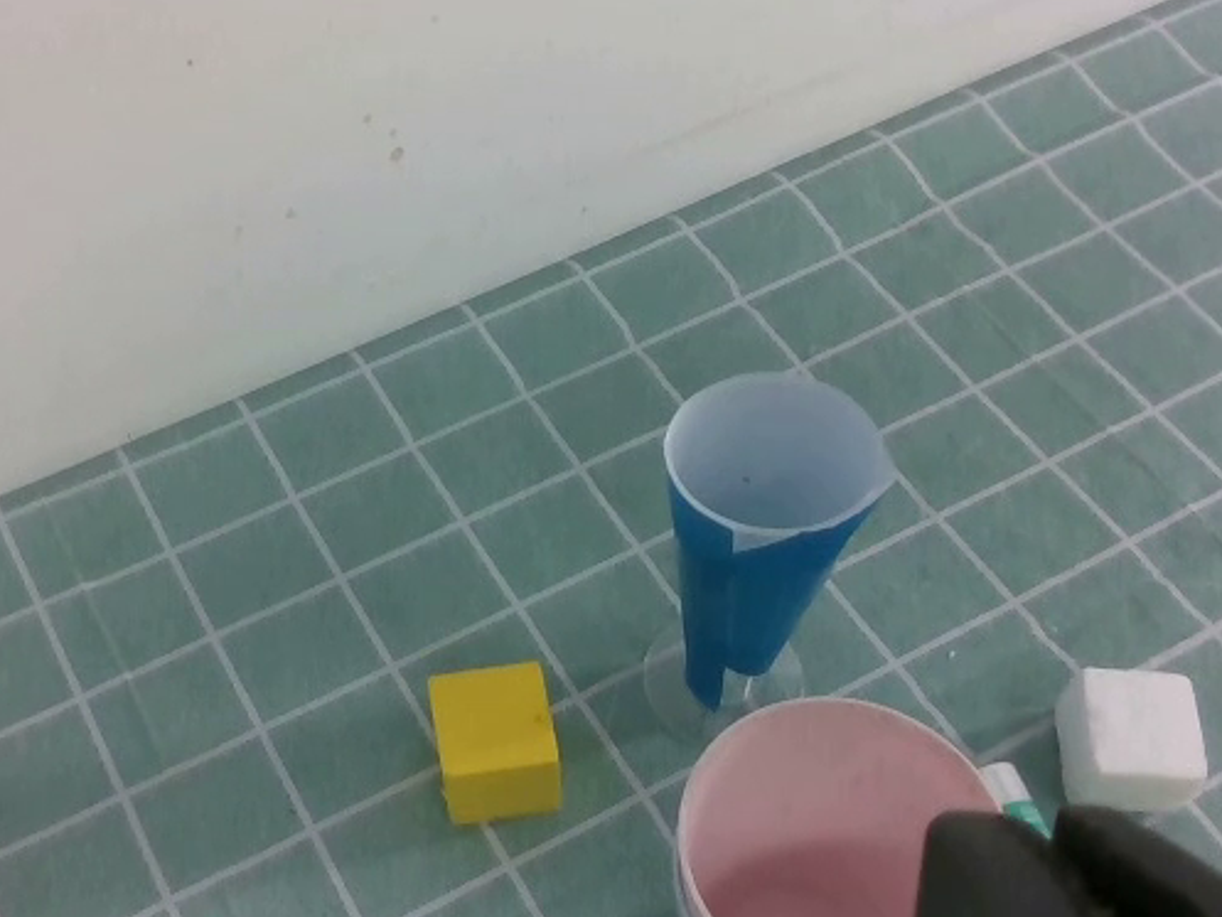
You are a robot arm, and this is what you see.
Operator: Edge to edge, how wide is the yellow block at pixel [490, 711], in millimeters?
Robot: 36 mm
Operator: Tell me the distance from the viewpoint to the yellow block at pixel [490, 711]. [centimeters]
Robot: 46.0 cm
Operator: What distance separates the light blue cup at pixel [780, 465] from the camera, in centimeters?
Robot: 42.5 cm
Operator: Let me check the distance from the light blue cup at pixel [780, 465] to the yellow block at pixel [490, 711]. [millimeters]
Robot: 116 mm
